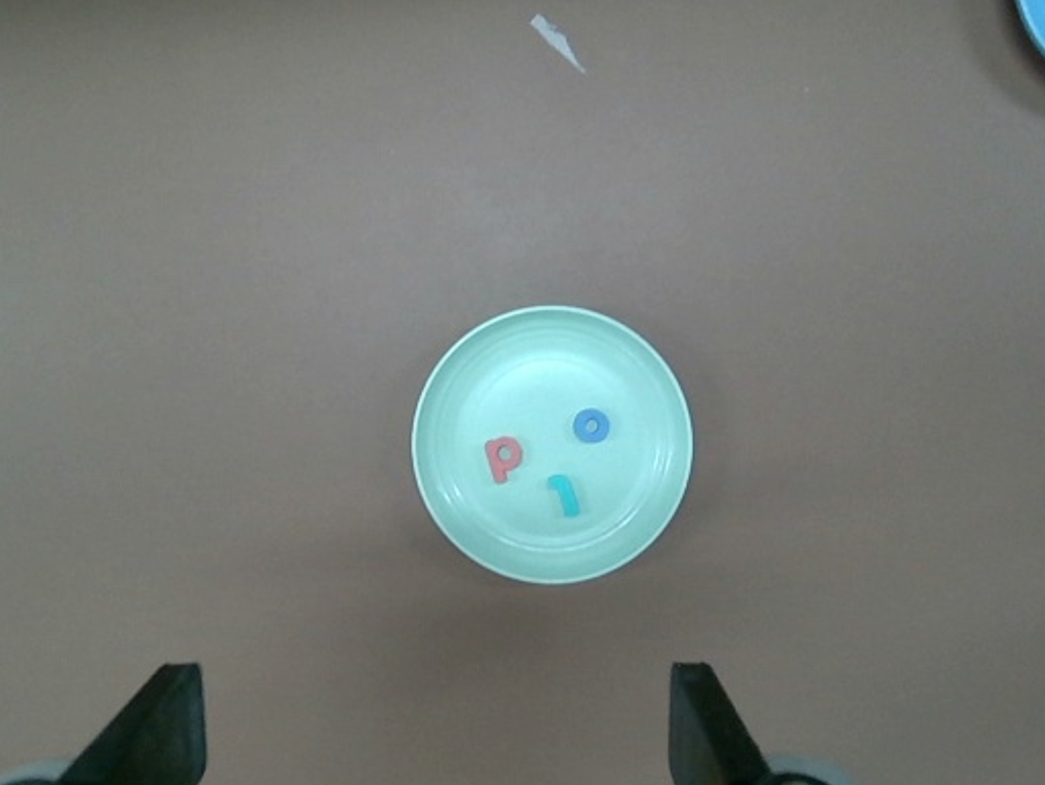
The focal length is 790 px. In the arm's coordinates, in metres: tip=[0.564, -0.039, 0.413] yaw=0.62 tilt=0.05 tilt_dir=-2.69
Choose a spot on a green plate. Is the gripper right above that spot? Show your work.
Green plate: at (553, 541)
Going straight down, the gripper lands at: (505, 422)
Error right in the picture ≈ 0.033 m
Error up in the picture ≈ -0.086 m
Picture right, in the arm's axes = (cos(yaw), sin(yaw)) = (cos(0.62), sin(0.62)) = (0.814, 0.581)
Picture up, in the arm's axes = (-sin(yaw), cos(yaw)) = (-0.581, 0.814)
Move = error right · picture right + error up · picture up = 0.033 · (0.814, 0.581) + (-0.086) · (-0.581, 0.814) = (0.077, -0.051) m
Target = tip + move = (0.564, -0.039) + (0.077, -0.051) = (0.641, -0.090) m
Distance to move = √(0.077² + (-0.051)²) = 0.092 m
Lined up (within 0.02 m)? 0.092 ≥ 0.02, so no
